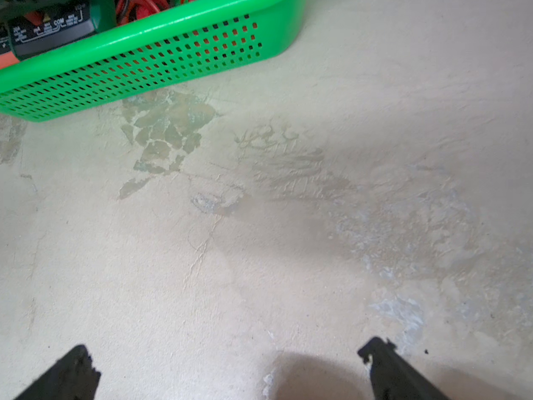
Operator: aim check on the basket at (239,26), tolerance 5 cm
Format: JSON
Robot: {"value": false}
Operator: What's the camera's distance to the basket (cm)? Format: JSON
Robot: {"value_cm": 20.3}
